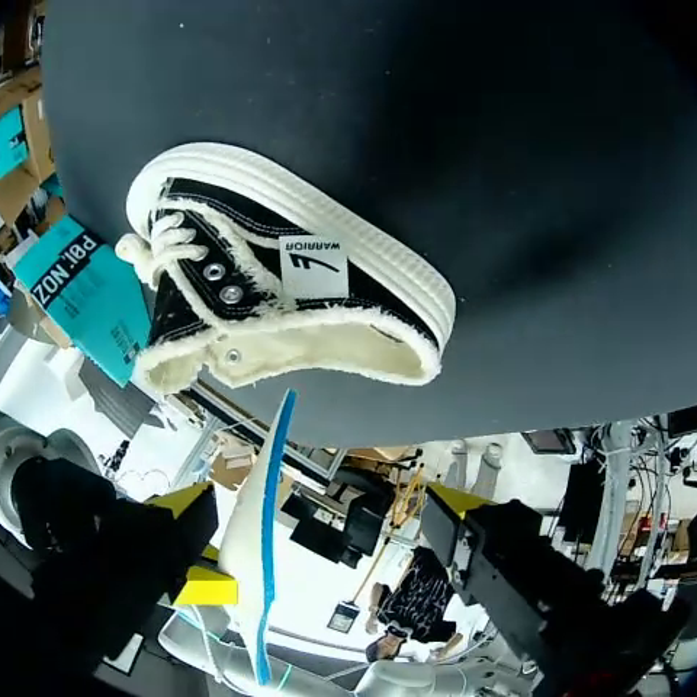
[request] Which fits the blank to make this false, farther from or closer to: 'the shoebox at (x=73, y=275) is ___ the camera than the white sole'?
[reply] closer to
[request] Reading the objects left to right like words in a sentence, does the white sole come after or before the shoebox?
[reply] after
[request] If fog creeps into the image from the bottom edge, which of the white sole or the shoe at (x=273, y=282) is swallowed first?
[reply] the shoe
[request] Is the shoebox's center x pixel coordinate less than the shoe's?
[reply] yes
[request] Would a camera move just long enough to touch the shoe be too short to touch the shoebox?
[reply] yes
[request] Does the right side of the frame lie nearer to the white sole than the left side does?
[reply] no
